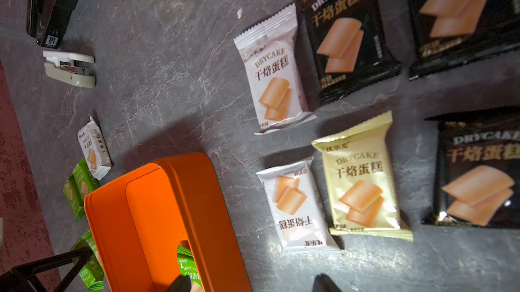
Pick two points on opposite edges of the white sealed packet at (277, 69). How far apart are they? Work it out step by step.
True size ≈ 8.2 cm
Endpoints: (263, 20), (292, 119)
Apparent size = √((292 - 263)² + (119 - 20)²) = 103 px
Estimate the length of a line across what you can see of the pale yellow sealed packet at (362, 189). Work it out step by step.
True size ≈ 7.6 cm
Endpoints: (351, 127), (370, 234)
Apparent size = √((370 - 351)² + (234 - 127)²) = 109 px
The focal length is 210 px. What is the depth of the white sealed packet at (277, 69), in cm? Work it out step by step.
Distance = focal length × true size / apparent size = 210 × 8.2 / 103 = 16.7 cm
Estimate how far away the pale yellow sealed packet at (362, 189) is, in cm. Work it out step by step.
Distance = focal length × true size / apparent size = 210 × 7.6 / 109 = 14.6 cm
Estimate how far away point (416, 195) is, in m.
0.151
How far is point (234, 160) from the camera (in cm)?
22.4
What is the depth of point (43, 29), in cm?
32.9
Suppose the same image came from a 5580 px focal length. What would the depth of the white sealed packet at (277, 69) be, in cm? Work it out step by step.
Distance = focal length × true size / apparent size = 5580 × 8.2 / 103 = 444.2 cm
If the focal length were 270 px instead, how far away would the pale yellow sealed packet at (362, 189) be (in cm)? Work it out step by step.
Distance = focal length × true size / apparent size = 270 × 7.6 / 109 = 18.8 cm
